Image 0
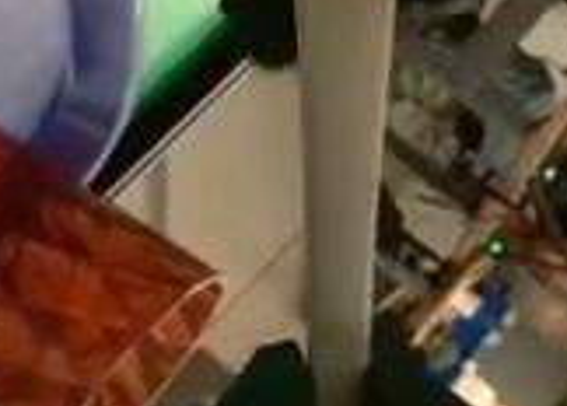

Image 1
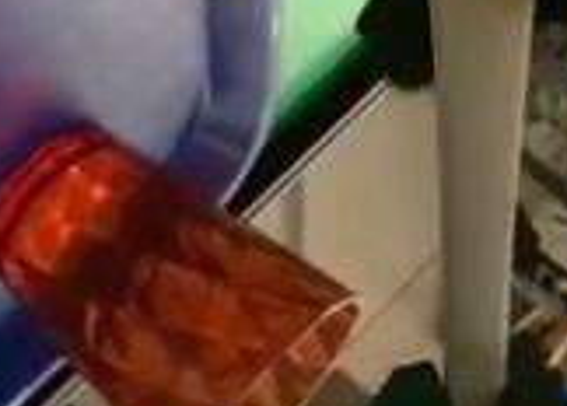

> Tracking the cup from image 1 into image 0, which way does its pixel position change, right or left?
Left
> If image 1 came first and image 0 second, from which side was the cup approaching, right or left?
Right
